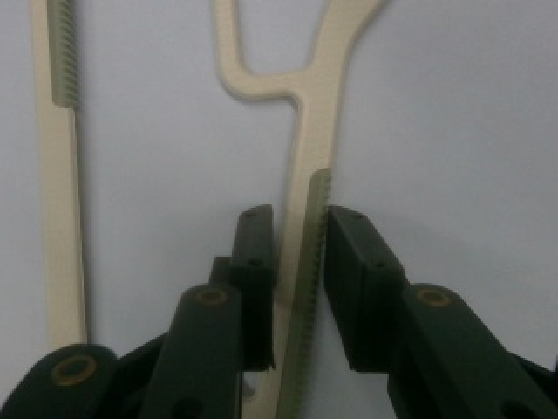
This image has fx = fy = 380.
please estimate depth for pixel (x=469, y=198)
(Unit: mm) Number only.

108

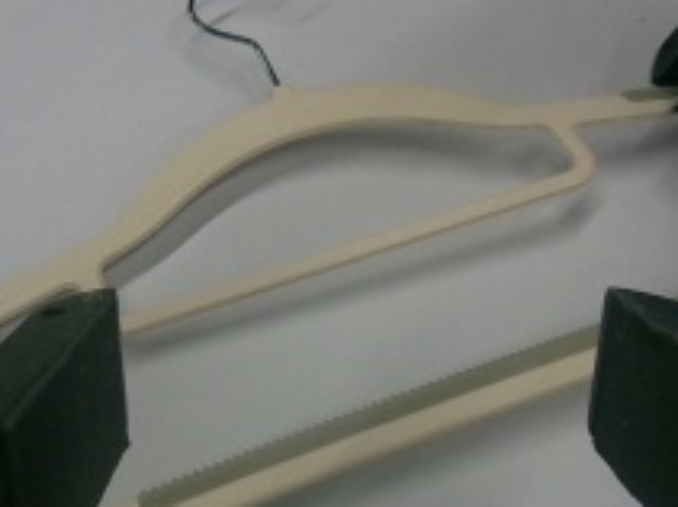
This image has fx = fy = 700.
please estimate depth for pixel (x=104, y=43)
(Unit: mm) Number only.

272

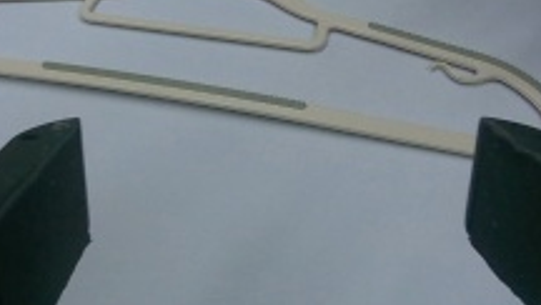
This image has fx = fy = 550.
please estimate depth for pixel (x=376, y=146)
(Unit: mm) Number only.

274

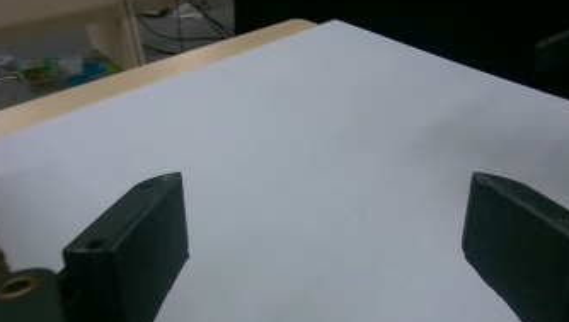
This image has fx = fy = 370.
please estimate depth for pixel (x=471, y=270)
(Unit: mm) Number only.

280

